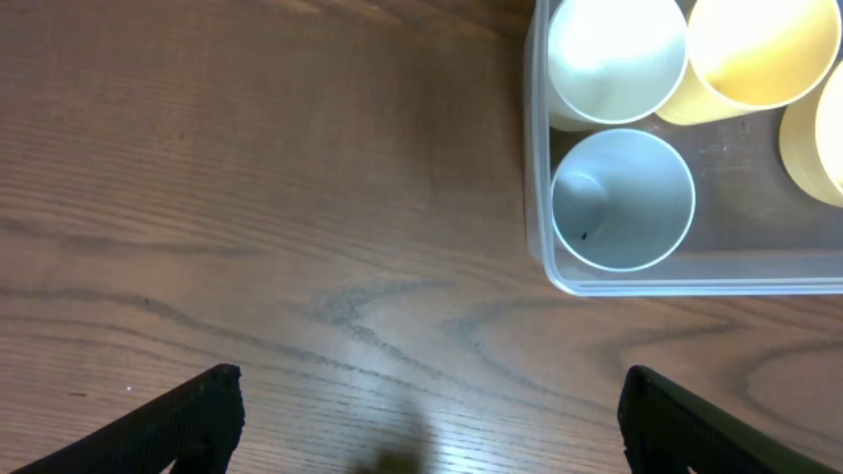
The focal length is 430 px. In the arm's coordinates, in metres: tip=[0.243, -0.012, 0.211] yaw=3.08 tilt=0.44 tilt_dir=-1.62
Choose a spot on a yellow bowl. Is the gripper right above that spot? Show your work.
Yellow bowl: at (812, 123)
Where the gripper would land: (424, 279)
Offset right in the picture ≈ 0.243 m
Offset up in the picture ≈ 0.105 m
Picture right, in the arm's axes = (cos(yaw), sin(yaw)) = (cos(3.08), sin(3.08)) = (-0.998, 0.062)
Picture up, in the arm's axes = (-sin(yaw), cos(yaw)) = (-0.062, -0.998)
Move = offset right × picture right + offset up × picture up = 0.243 × (-0.998, 0.062) + 0.105 × (-0.062, -0.998) = (-0.249, -0.090) m
Target = tip + move = (0.243, -0.012) + (-0.249, -0.090) = (-0.006, -0.102) m
Length of the move = √((-0.249)² + (-0.090)²) = 0.265 m
Lined up (within 0.02 m)? 0.265 ≥ 0.02, so no
